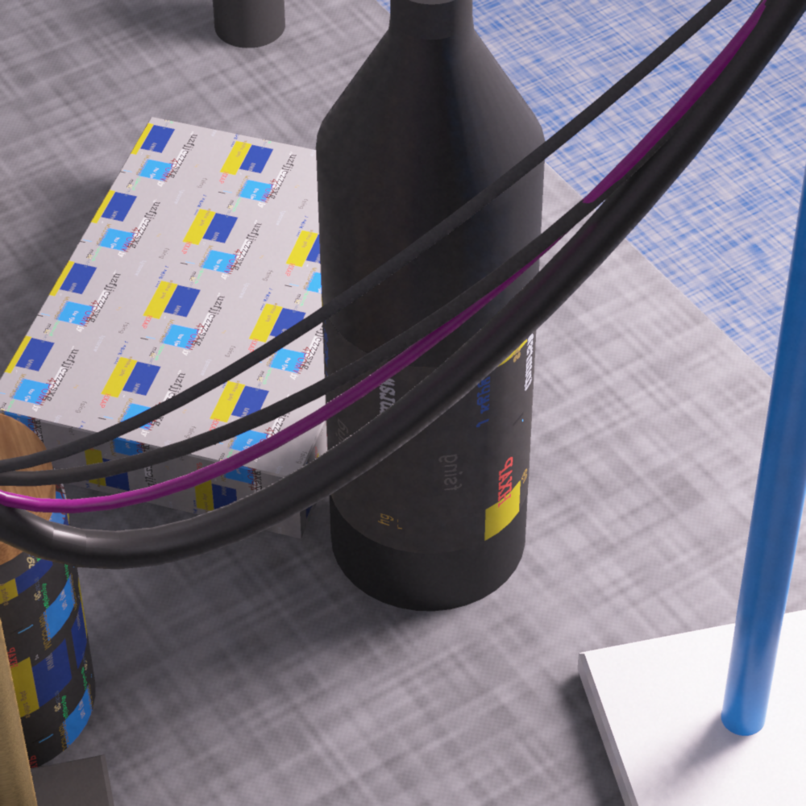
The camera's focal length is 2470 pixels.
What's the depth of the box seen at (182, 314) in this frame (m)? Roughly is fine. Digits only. 1.15
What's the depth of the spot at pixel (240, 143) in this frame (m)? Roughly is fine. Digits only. 1.24
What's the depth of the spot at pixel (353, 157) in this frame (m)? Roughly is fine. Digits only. 0.92
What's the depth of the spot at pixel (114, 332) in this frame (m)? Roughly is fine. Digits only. 1.15
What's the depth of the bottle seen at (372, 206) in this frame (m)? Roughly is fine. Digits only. 0.92
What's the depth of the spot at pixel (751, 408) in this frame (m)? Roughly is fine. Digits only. 1.17
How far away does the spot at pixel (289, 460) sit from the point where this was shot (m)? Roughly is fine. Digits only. 1.09
